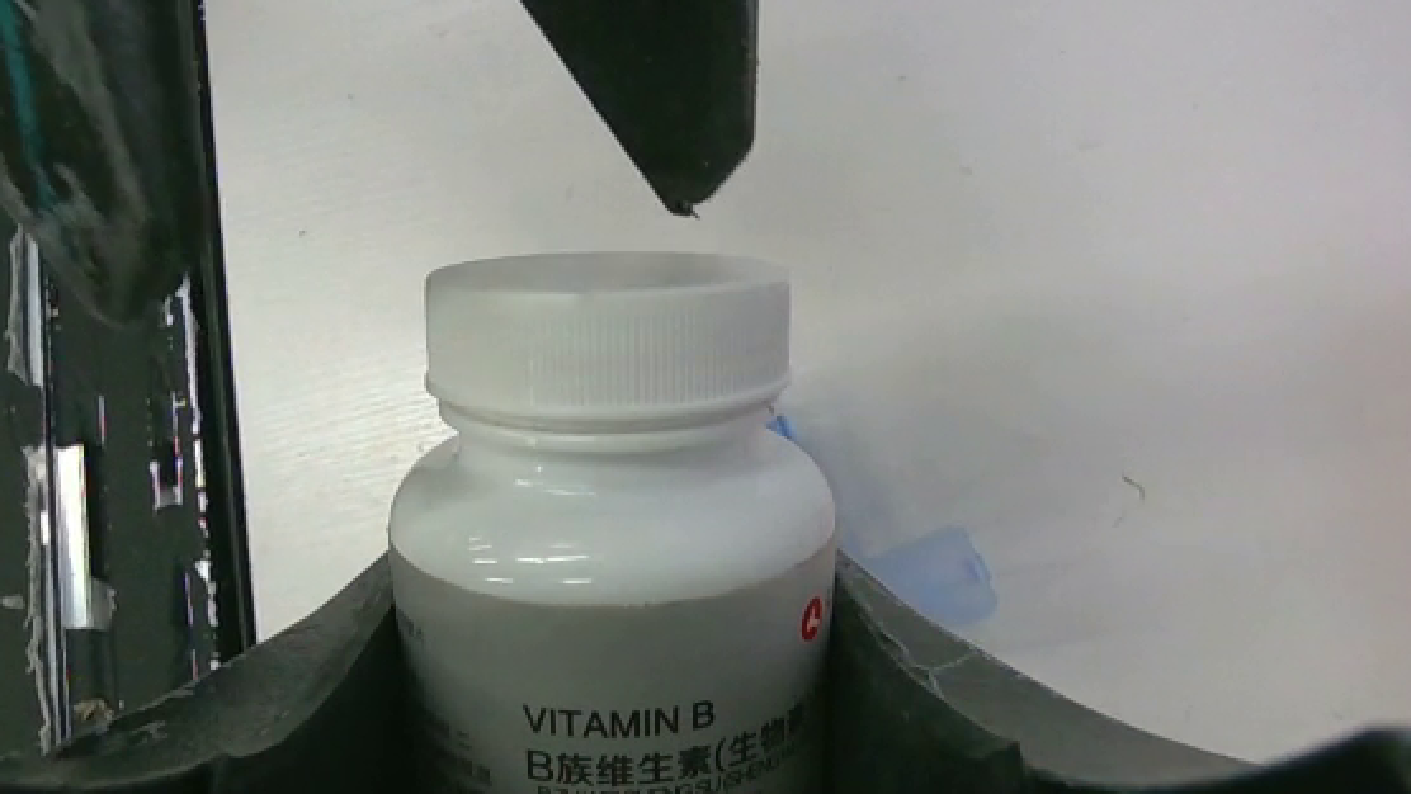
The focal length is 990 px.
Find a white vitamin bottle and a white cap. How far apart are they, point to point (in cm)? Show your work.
White vitamin bottle: at (615, 544), depth: about 9.1 cm
White cap: at (536, 336), depth: about 9.0 cm
Offset in the image plane: about 2.0 cm
Depth offset = 9.1 - 9.0 = 0.1 cm
Total distance = sqrt(offset in the image plane^2 + depth offset^2) = sqrt(2.0^2 + 0.1^2) = 2.0 cm
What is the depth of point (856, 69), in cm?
36.5
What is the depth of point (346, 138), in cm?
38.8
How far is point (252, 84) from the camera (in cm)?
39.9
